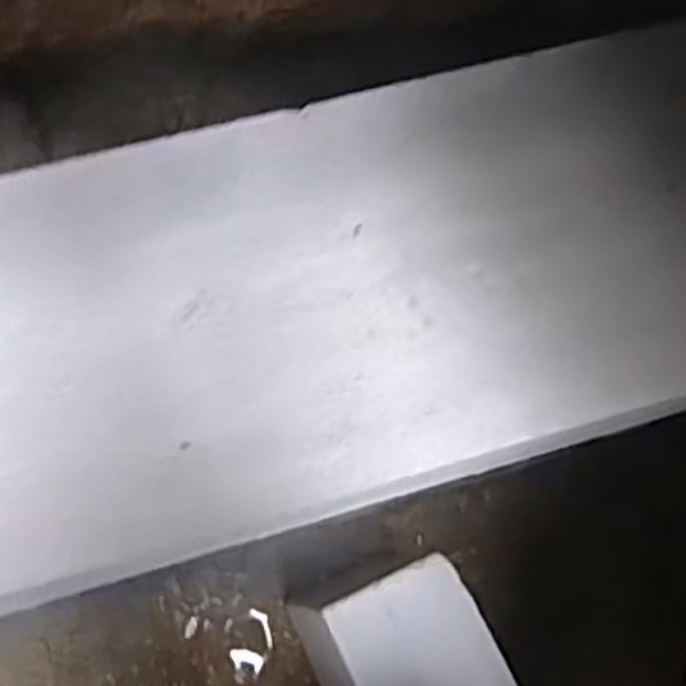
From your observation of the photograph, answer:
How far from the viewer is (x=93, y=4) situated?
0.35m

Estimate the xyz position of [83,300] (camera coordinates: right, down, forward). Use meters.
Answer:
(-0.126, -0.021, 0.384)

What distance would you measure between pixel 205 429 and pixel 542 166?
0.23 meters

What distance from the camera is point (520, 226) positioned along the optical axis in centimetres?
44.3

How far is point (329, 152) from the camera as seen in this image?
0.43 metres

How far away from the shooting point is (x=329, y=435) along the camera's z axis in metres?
0.39

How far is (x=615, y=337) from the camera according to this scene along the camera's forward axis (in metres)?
0.43

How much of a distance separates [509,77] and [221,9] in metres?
0.17

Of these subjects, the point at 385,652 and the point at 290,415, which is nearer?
the point at 290,415

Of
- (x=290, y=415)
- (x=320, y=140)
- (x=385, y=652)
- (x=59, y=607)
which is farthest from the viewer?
(x=59, y=607)

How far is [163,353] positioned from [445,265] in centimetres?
14.6

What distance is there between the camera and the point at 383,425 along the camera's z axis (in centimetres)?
39.1

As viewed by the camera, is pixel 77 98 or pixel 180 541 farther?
pixel 77 98

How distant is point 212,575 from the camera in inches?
29.04

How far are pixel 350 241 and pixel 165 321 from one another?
3.96 inches

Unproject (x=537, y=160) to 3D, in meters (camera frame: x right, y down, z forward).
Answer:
(0.097, -0.096, 0.461)

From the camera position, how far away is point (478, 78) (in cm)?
46.9

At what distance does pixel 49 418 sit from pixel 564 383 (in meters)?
0.24

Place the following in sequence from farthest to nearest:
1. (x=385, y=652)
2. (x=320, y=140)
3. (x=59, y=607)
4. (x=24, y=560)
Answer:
1. (x=59, y=607)
2. (x=385, y=652)
3. (x=320, y=140)
4. (x=24, y=560)

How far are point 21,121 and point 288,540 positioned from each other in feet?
1.44

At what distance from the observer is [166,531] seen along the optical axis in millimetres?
362

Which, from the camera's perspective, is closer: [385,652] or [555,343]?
[555,343]

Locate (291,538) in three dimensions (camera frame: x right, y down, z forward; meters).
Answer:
(-0.051, 0.179, 0.759)
